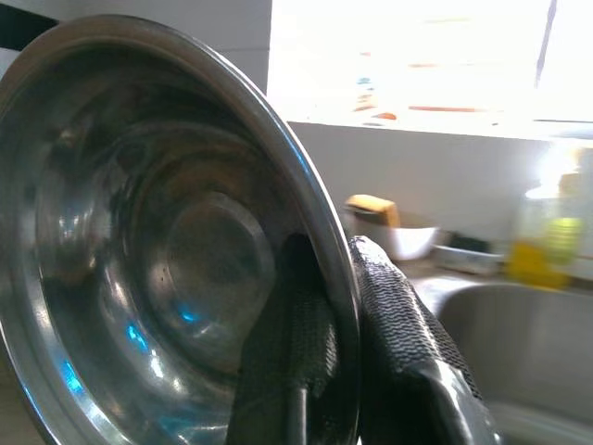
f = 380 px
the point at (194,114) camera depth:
114 mm
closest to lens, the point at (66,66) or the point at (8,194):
the point at (66,66)
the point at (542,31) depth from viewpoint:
602 mm
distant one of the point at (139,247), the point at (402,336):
the point at (139,247)
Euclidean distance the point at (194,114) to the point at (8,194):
77 mm
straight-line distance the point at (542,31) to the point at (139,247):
716 mm
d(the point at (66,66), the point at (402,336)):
108 mm
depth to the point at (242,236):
129 mm
